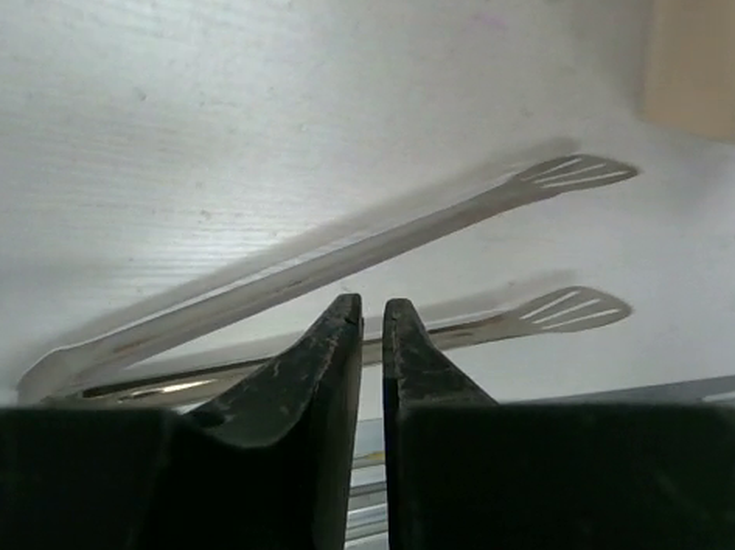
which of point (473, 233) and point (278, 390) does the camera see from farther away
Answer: Of point (473, 233) and point (278, 390), the one sitting further away is point (473, 233).
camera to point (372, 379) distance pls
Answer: From the look of it, point (372, 379) is 290 mm from the camera.
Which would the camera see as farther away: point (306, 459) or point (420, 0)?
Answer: Checking point (306, 459) against point (420, 0), the farther from the camera turns out to be point (420, 0).
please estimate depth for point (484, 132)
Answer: The z-distance from the camera to point (484, 132) is 280 mm.
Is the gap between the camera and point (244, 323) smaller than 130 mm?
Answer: No
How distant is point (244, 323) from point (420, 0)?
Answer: The estimated distance from point (244, 323) to point (420, 0) is 152 mm.
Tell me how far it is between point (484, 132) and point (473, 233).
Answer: Point (473, 233) lies at a distance from point (484, 132) of about 49 mm.
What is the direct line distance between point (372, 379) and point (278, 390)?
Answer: The real-world distance between point (372, 379) and point (278, 390) is approximately 204 mm.
